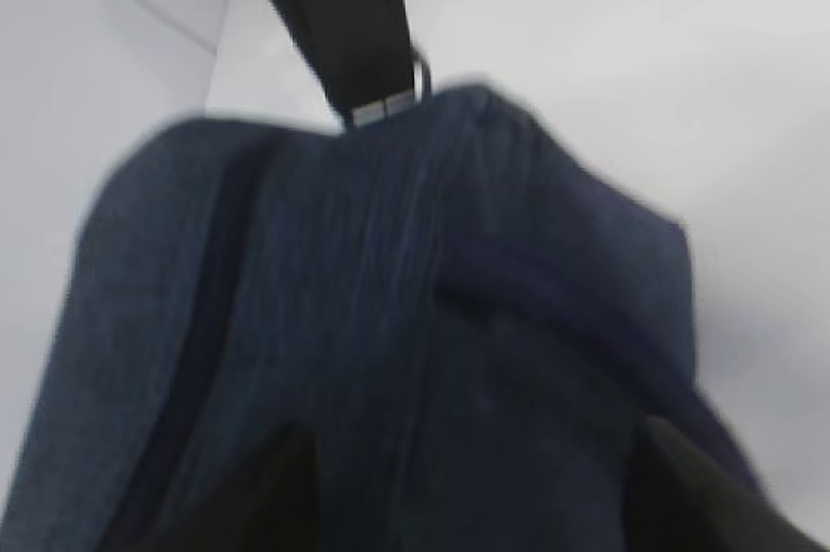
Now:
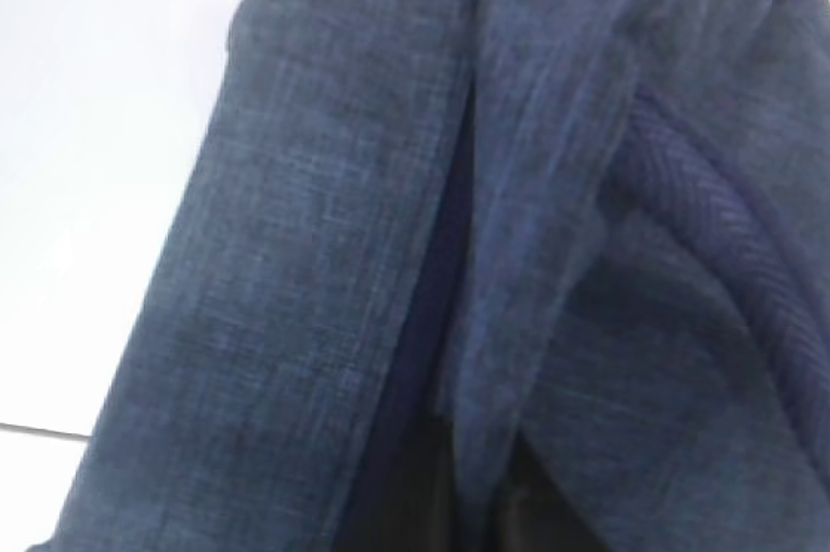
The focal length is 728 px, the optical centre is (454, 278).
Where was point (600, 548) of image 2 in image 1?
on the gripper
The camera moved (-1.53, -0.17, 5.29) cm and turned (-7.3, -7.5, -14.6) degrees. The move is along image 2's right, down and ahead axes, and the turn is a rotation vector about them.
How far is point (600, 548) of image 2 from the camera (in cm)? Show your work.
In image 1: it moves with the camera, so can't triangulate
Depth ≈ 8.1 cm
